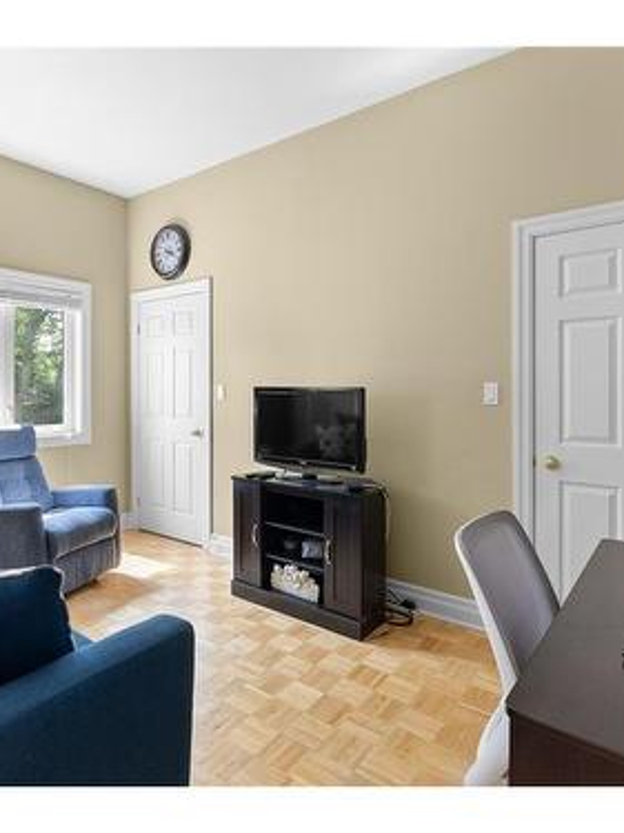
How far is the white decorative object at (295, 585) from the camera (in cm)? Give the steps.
Edges: (270, 572), (320, 590)
Physical size ≈ 28.6 cm
Size in pixels = √((320 − 270)² + (590 − 572)²) = 53 px
Focal length ≈ 540 px
Depth = focal length × physical size / size in pixels = 540 × 28.6 / 53 = 291.4 cm
